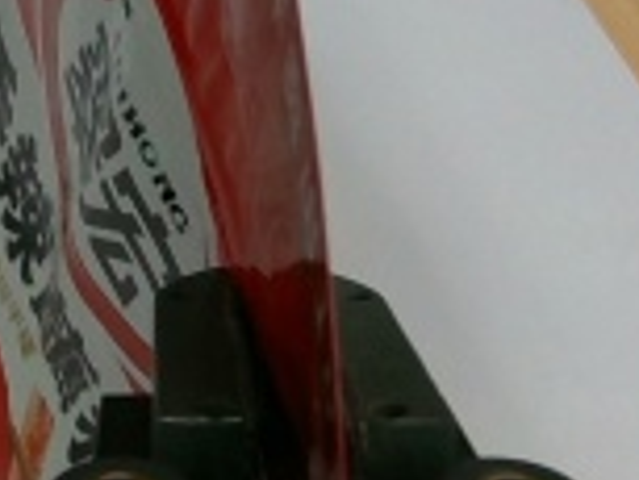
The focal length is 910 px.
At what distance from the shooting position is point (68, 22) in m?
0.136

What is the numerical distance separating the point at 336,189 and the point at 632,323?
0.127 metres

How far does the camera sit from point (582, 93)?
419mm

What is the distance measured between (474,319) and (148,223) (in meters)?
0.232

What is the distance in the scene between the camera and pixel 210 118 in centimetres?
9.7

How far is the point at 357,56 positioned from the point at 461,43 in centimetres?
5.3

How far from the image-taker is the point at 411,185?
0.356 meters

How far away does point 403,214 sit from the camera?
1.142 ft

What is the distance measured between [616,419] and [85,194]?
25.7cm

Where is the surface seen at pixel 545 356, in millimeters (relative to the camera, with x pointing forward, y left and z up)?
(344, -80, -43)

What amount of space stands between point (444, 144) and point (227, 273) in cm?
28.1

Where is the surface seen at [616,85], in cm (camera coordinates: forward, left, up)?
(43.1, -12.9, 6.8)

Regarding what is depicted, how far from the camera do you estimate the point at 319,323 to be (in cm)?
8.1

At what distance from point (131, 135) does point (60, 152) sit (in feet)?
0.124

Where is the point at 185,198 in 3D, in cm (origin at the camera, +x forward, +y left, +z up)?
(10.9, 1.6, 0.5)

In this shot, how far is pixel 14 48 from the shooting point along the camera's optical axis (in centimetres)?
16.2

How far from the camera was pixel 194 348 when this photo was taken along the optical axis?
87 millimetres

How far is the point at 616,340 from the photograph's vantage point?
0.362 metres
